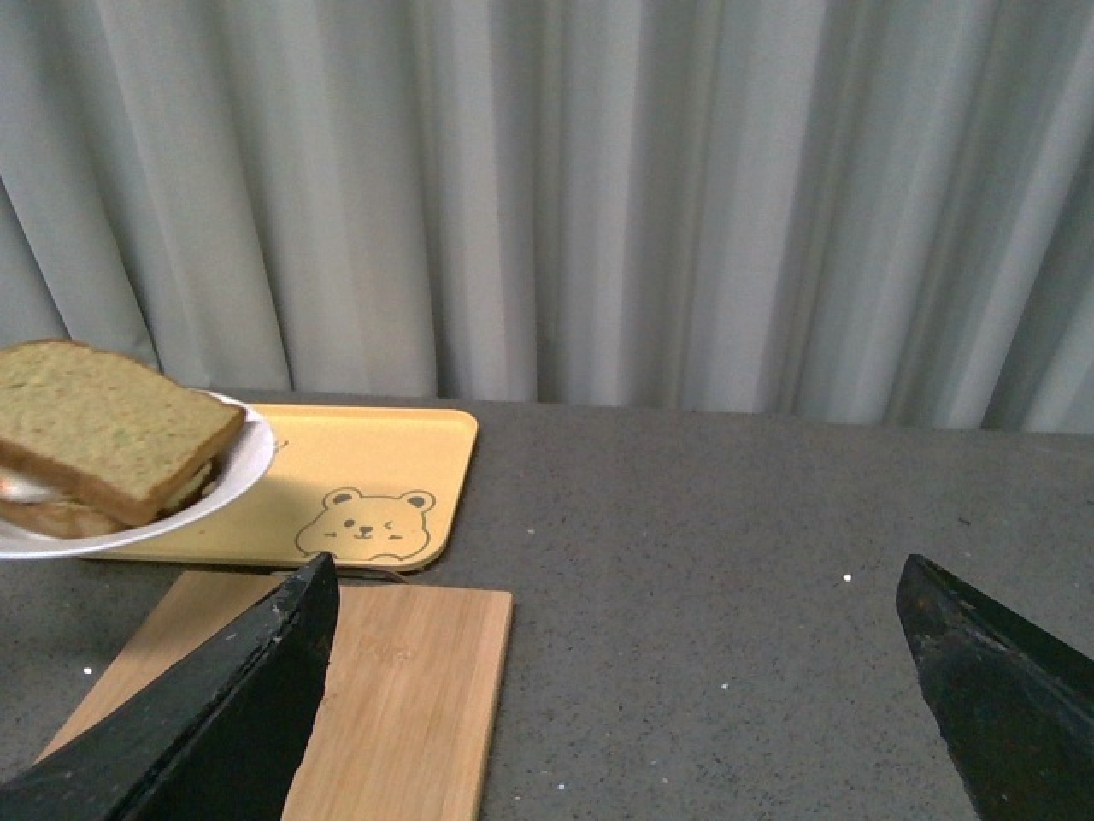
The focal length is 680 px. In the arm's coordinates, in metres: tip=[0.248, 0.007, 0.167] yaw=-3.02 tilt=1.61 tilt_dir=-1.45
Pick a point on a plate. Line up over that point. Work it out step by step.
Plate: at (248, 457)
Where the gripper would land: below the image
Gap right in the image ≈ -0.206 m
Gap up in the image ≈ 0.297 m
Image right, in the arm's axes = (cos(yaw), sin(yaw)) = (cos(-3.02), sin(-3.02)) = (-0.993, -0.121)
Image up, in the arm's axes = (-sin(yaw), cos(yaw)) = (0.121, -0.993)
Move = gap right × image right + gap up × image up = -0.206 × (-0.993, -0.121) + 0.297 × (0.121, -0.993) = (0.240, -0.270) m
Goal = tip + move = (0.248, 0.007) + (0.240, -0.270) = (0.488, -0.263) m
Length of the move = √(0.240² + (-0.270)²) = 0.361 m
Lined up before moving (within 0.02 m)? 0.361 ≥ 0.02, so no
